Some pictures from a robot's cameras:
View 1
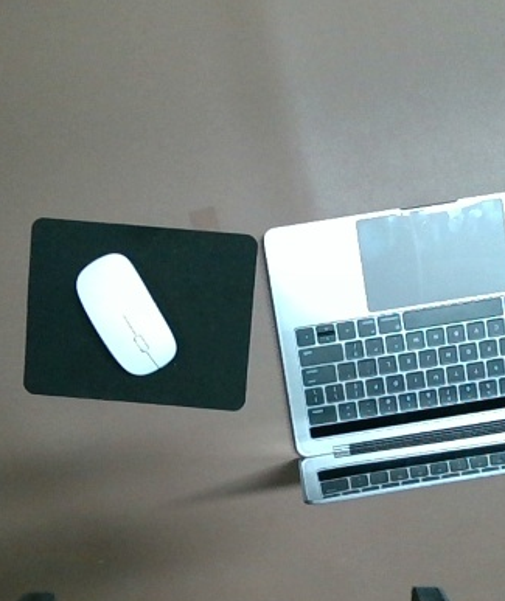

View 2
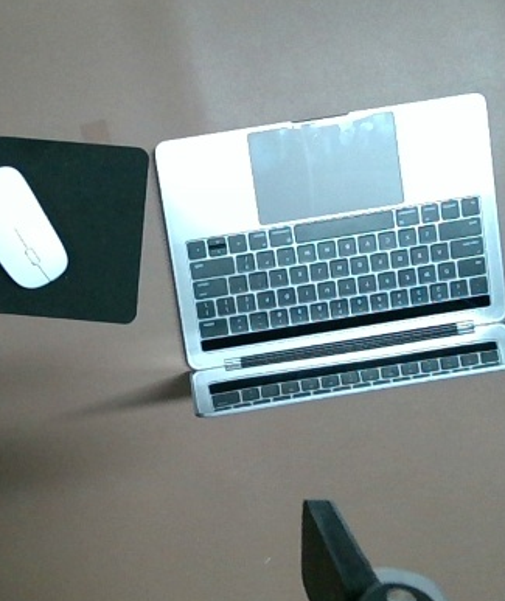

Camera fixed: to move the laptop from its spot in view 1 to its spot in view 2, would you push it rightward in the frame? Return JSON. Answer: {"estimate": "no"}
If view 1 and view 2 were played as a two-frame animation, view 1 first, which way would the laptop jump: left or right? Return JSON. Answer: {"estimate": "left"}
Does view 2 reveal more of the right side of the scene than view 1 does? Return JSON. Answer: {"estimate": "yes"}
